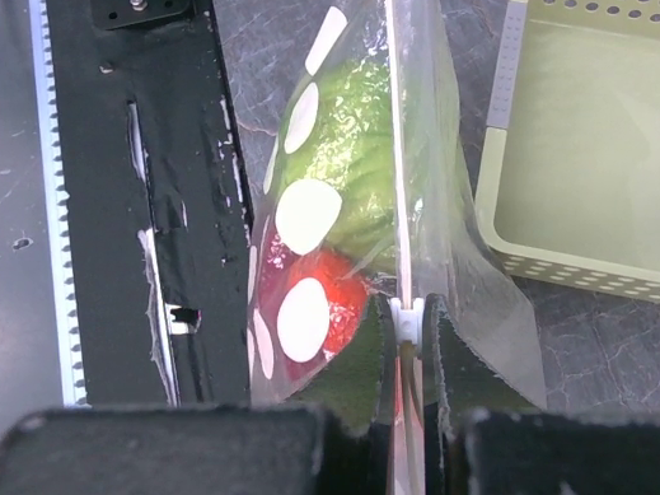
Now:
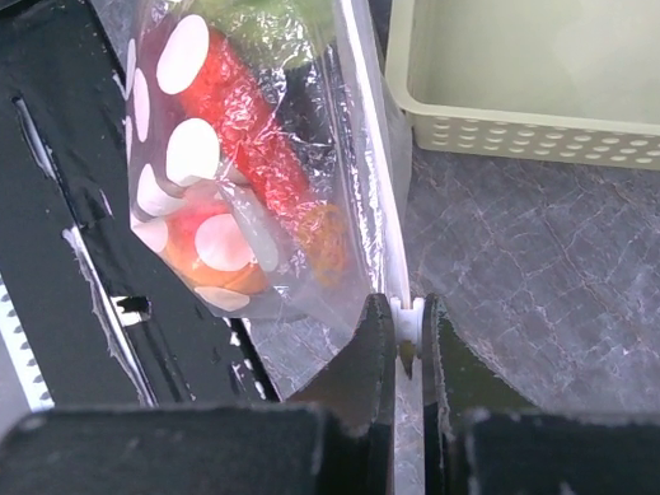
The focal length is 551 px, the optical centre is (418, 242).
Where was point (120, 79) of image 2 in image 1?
[226, 105]
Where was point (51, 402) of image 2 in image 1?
[83, 392]
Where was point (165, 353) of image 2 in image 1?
[202, 368]
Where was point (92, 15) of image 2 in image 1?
[215, 43]
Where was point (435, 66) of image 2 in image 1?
[518, 158]
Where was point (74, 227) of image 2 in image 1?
[149, 229]
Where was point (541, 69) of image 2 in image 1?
[617, 183]
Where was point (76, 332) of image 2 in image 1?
[125, 329]
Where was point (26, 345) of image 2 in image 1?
[75, 330]
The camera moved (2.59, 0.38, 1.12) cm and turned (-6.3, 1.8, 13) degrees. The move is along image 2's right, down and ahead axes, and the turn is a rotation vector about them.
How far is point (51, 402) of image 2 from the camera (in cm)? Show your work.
Match in image 1: (83, 392)
Lens distortion: small
Corrected for the turn = (83, 392) rotated by (6.3, -1.8, -13) degrees = (105, 403)
Disparity in x = 105 - 51 = 54 px
Pixels from centre = 105 - 418 = -313 px
Depth = (focal length * move right - pixels from centre * move ahead) / disparity = (551 * 2.59 - (-313) * 1.12) / 54 = (1427.09 - (-350.56)) / 54 = 1777.65 / 54 = 32.9 cm
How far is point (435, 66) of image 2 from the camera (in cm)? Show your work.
Match in image 1: (518, 158)
Lens distortion: small
Corrected for the turn = (518, 158) rotated by (6.3, -1.8, -13) degrees = (474, 77)
Disparity in x = 474 - 435 = 39 px
Pixels from centre = 474 - 418 = 56 px
Depth = (focal length * move right - pixels from centre * move ahead) / disparity = (551 * 2.59 - 56 * 1.12) / 39 = (1427.09 - 62.72) / 39 = 1364.37 / 39 = 35.0 cm
